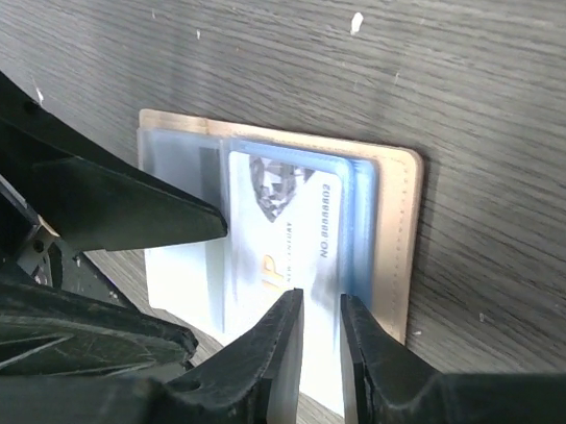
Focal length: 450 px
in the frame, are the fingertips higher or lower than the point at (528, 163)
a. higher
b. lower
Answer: b.
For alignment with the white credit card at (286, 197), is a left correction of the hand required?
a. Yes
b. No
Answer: a.
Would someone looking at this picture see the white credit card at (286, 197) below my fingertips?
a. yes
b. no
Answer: b.
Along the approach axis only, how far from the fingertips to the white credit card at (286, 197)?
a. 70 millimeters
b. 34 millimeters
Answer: b.
